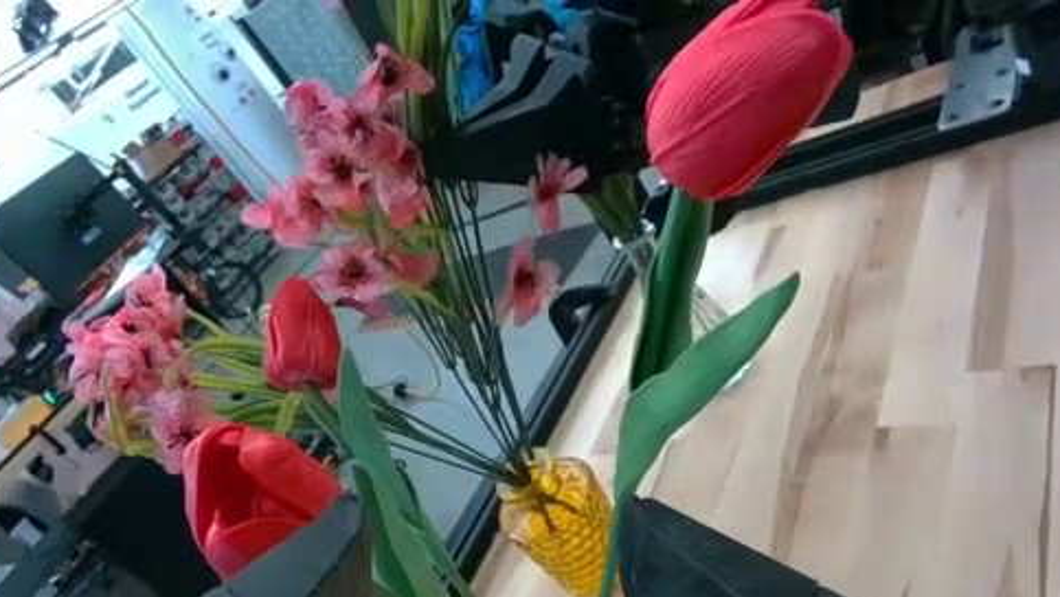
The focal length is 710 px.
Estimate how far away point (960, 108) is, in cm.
60.0
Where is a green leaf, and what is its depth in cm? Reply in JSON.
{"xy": [677, 393], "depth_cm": 18.6}
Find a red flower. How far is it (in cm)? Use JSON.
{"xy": [301, 332], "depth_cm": 27.0}
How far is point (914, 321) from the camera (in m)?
0.492
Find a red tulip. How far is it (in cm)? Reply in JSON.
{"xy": [745, 86], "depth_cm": 14.0}
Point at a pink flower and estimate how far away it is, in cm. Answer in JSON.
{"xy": [560, 176], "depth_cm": 31.6}
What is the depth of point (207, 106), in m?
5.293
